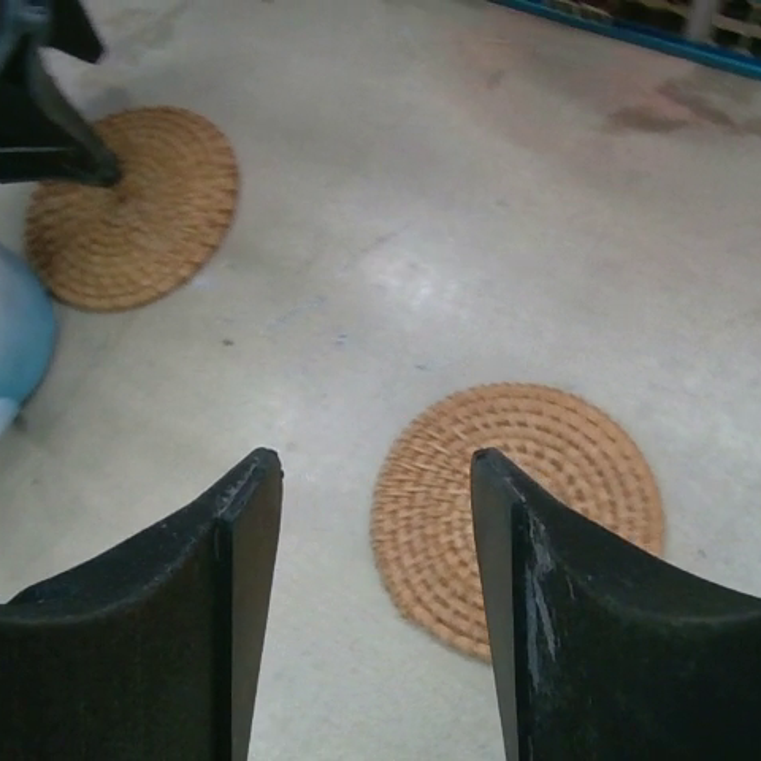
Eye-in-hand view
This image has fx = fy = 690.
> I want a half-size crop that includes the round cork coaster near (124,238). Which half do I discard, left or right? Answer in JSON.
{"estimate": "right"}
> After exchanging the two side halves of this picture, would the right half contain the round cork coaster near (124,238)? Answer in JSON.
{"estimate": "yes"}
